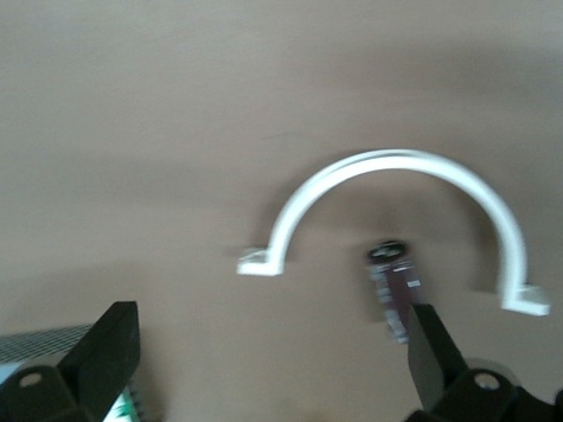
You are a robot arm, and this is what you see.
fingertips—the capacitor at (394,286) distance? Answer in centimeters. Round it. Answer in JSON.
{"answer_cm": 15}

